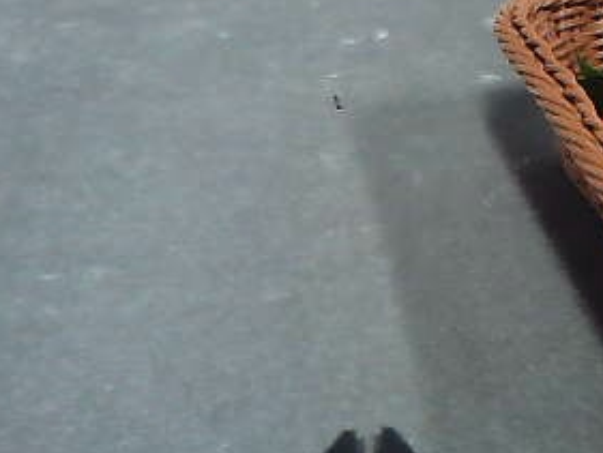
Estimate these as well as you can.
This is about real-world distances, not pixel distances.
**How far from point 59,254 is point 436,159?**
The Euclidean distance from point 436,159 to point 59,254 measures 163 mm.

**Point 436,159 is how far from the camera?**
The photo places point 436,159 at a depth of 425 mm.

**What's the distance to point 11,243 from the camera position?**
In camera coordinates, point 11,243 has a depth of 401 mm.

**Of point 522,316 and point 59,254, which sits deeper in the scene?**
Comparing point 59,254 and point 522,316, the more distant object is point 59,254.

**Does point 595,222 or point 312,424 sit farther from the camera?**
Of point 595,222 and point 312,424, the one with the larger depth is point 595,222.

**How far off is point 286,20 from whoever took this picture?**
The photo places point 286,20 at a depth of 578 mm.

